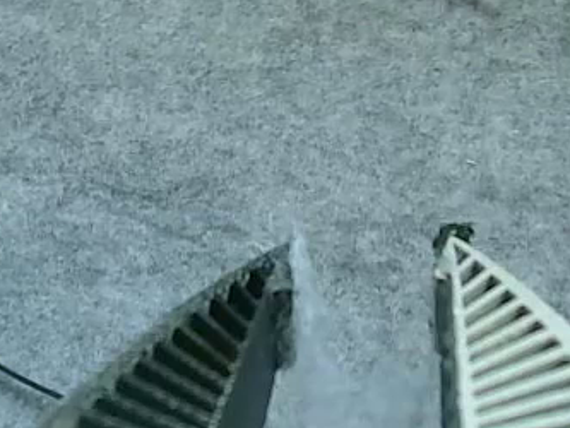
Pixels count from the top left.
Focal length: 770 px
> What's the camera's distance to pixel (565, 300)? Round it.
about 20 cm
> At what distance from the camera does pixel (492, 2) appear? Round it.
about 25 cm
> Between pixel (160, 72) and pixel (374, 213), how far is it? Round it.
about 8 cm
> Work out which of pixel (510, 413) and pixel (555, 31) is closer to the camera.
pixel (510, 413)
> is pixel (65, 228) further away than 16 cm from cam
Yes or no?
yes
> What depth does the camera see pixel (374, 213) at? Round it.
about 22 cm
